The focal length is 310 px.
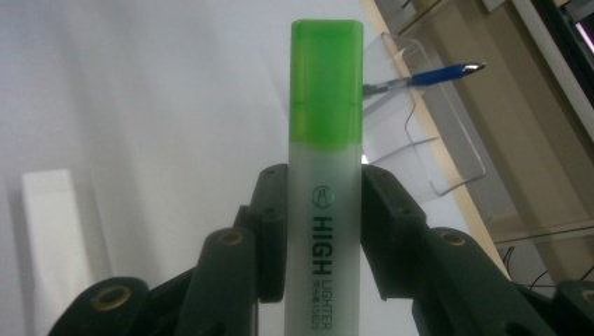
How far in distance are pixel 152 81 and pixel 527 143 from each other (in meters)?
1.589

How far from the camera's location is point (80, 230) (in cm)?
14.4

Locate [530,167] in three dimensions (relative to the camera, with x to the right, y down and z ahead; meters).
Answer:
(1.041, -0.003, 1.346)

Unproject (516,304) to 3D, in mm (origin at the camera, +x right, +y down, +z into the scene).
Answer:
(35, 22, 49)

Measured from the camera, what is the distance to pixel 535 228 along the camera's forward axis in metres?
1.375

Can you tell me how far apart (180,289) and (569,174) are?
165.5cm

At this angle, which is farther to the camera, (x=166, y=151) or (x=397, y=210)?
(x=166, y=151)

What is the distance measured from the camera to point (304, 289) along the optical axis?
80mm

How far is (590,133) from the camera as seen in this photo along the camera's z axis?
3.815 feet

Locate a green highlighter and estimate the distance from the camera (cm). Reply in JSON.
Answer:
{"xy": [325, 174], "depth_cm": 7.8}

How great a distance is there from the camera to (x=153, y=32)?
23.0cm

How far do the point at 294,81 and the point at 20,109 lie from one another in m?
0.171

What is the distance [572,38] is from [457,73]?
89.6 cm

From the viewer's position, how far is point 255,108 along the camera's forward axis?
0.859 ft

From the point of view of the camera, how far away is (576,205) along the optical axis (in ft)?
4.106

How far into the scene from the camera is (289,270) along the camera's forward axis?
0.081m

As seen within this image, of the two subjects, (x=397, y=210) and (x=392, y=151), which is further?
(x=392, y=151)

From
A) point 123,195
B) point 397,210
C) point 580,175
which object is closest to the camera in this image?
point 397,210
